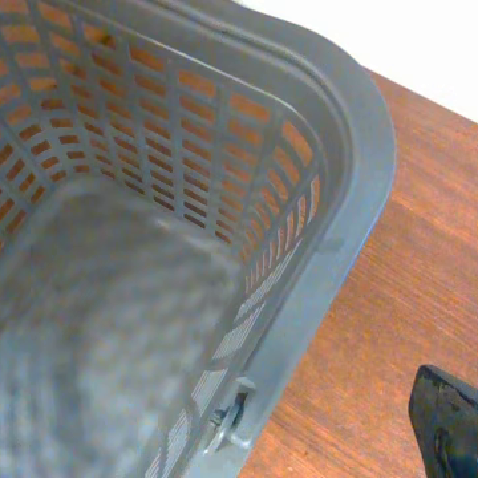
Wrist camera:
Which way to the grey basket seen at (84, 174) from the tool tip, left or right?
left
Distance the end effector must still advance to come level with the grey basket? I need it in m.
0.360
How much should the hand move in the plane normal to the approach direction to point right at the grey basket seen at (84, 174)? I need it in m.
0.122 to the left, 0.063 down
